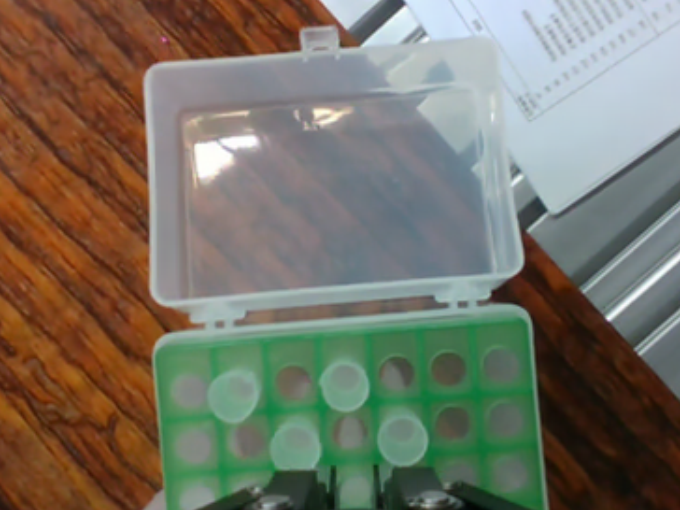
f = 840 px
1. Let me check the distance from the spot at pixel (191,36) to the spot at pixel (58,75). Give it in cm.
6.5 centimetres
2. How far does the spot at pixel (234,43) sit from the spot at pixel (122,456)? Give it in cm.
20.5 centimetres
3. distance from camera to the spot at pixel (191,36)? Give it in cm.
40.4 centimetres
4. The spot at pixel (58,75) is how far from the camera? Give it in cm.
40.6 centimetres
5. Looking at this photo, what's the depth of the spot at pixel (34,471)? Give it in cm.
41.2 centimetres
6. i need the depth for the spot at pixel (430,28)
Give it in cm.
40.0 centimetres
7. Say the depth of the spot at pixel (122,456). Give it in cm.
41.1 centimetres
